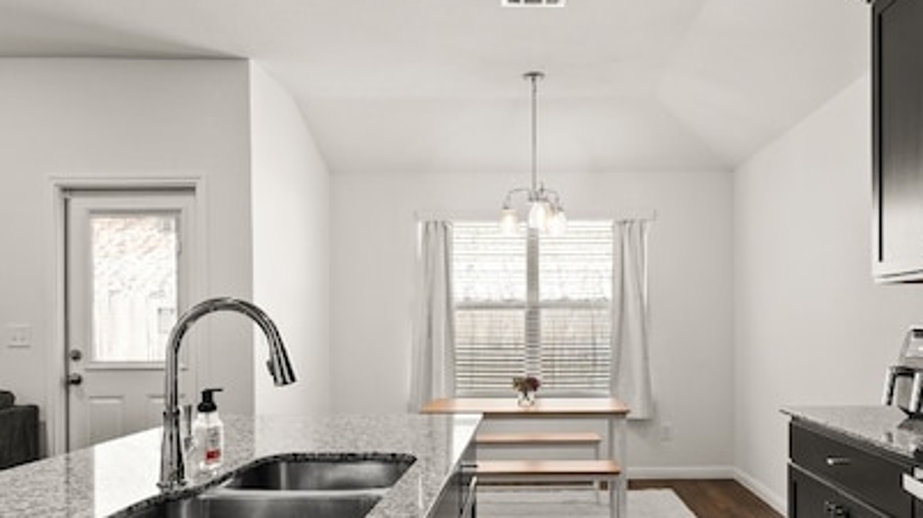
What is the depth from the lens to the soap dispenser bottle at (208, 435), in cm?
184.5
